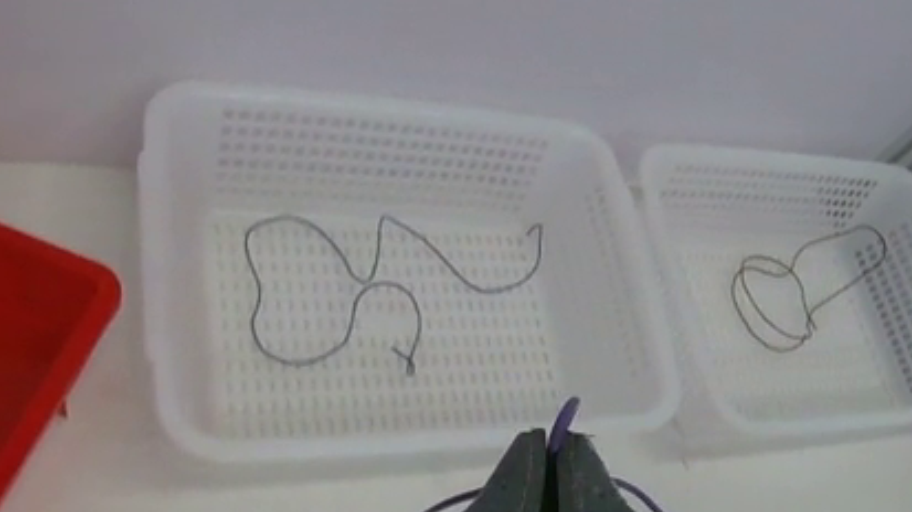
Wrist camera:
Would you say the basket at x=263, y=184 is narrower than 20 centimetres?
A: Yes
B: No
B
what sideways direction should the basket at x=263, y=184 move in to be centred in the image horizontally?
A: right
B: left
A
